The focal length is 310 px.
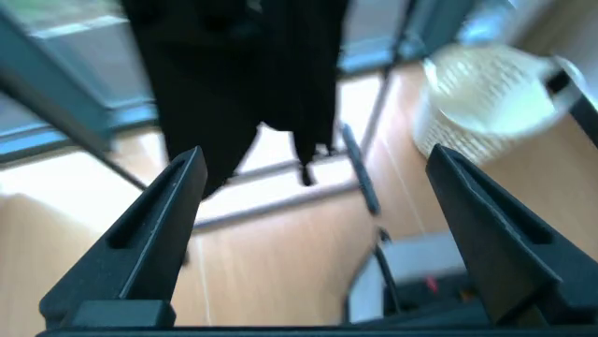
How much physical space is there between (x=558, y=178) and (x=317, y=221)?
39.12 inches

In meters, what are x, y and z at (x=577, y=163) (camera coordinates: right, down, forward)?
(1.163, -0.017, 1.240)

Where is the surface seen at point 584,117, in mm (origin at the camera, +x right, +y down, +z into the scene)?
(1239, -215, 1294)

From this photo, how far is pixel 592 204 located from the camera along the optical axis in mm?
1167

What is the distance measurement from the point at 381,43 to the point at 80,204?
60.13 inches

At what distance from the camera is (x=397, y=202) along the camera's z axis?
1205mm

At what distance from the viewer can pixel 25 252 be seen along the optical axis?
3.902 feet

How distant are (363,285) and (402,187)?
489 mm

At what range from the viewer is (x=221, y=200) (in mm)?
1243

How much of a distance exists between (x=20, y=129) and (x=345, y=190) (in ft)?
4.854

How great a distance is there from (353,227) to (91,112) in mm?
1129

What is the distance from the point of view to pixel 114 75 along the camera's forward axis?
1167 millimetres

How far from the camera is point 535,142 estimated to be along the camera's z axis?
1.289 m

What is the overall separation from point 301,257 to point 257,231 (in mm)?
199

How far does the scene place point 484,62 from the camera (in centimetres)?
114.6

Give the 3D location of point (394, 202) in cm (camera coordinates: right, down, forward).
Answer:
(39.2, 13.9, 120.6)

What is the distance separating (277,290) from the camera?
1.099 m

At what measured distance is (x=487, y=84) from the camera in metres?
1.205
